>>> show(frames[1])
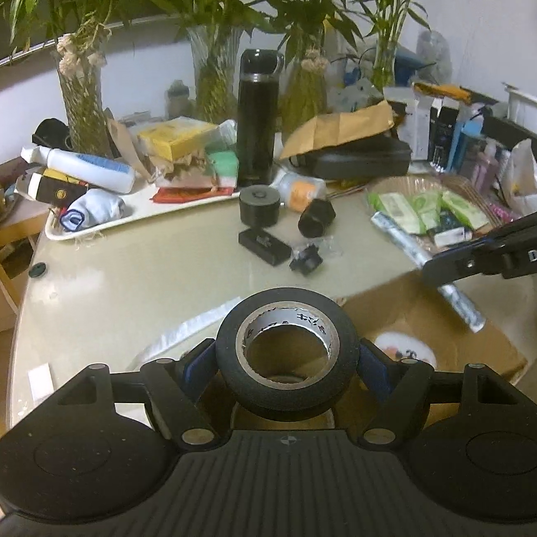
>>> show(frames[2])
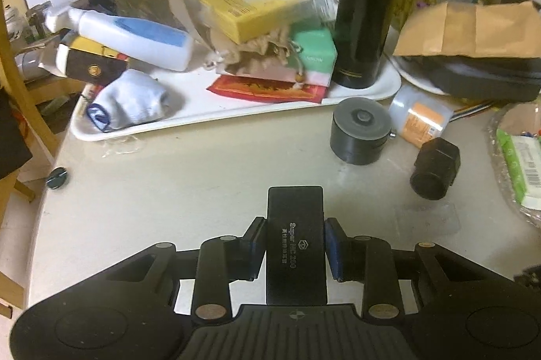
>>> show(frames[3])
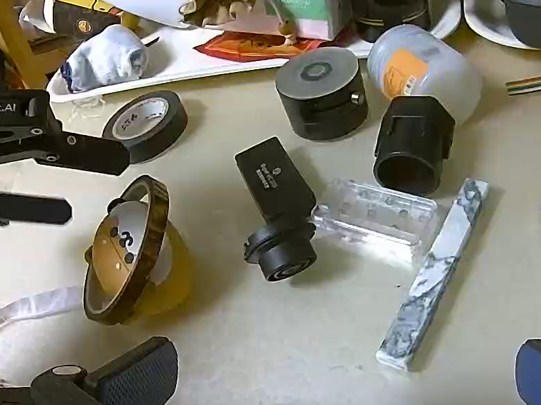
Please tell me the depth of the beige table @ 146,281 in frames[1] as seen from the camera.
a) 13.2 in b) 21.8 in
a
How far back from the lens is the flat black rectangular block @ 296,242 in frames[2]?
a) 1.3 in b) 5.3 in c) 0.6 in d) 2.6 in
b
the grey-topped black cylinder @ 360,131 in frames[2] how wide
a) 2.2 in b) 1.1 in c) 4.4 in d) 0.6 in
a
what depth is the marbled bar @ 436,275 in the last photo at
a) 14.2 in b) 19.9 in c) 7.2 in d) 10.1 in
d
